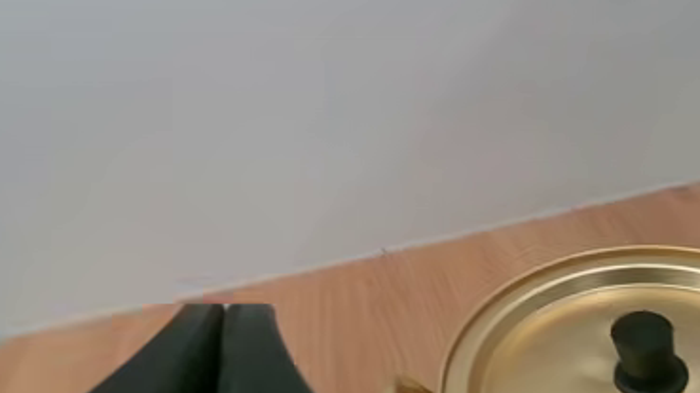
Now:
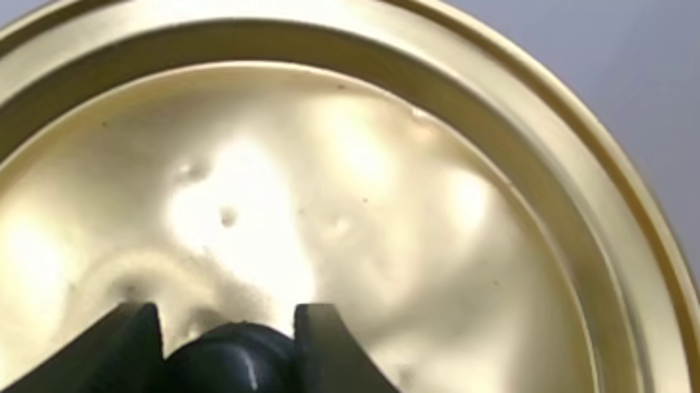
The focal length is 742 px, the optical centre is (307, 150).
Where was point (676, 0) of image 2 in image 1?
out of view
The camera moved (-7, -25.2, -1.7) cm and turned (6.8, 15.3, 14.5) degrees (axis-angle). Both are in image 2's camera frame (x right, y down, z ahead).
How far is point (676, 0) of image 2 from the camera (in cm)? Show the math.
Match in image 1: out of view, so can't triangulate
Estimated depth ≈ 45.7 cm
